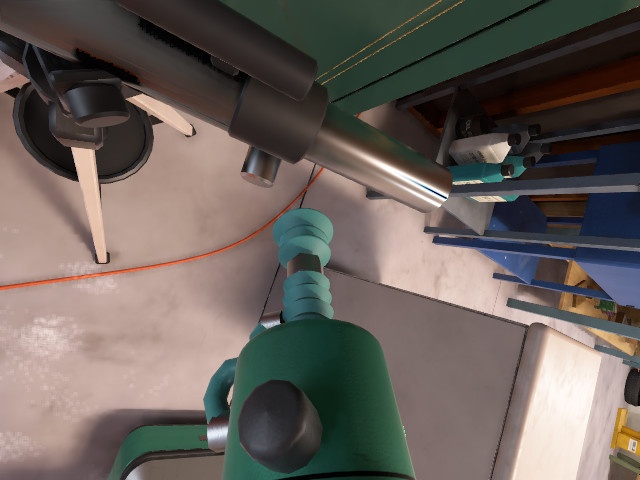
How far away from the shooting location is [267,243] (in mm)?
1029

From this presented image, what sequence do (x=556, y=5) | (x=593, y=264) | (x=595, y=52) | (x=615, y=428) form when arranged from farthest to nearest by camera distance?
(x=615, y=428) → (x=593, y=264) → (x=595, y=52) → (x=556, y=5)

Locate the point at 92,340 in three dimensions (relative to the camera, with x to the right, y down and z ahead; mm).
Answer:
(-586, 259, 778)

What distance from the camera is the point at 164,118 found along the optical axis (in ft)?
1.572

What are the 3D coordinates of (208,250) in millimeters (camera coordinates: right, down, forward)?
(-340, 32, 921)

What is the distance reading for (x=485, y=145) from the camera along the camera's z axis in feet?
3.137

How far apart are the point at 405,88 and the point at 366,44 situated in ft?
0.365

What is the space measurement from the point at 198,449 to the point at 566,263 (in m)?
3.117

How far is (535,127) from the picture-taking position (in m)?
0.967

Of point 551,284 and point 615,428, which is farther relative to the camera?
point 615,428

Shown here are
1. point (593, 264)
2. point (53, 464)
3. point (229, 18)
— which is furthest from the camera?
point (593, 264)

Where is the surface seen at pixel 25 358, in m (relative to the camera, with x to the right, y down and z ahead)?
(-0.691, 0.278, 0.708)

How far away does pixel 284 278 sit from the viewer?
1.079 m

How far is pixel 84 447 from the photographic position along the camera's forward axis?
0.789 metres

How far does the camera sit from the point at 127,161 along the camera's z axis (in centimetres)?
43.9

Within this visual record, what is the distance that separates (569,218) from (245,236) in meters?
1.809

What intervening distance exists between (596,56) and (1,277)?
1721mm

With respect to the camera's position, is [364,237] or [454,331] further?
[364,237]

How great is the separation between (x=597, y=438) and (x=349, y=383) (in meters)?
5.689

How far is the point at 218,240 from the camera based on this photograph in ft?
3.070

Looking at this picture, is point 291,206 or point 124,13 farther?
point 291,206

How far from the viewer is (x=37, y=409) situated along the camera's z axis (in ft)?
2.391

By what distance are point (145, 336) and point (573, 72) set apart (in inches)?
62.51
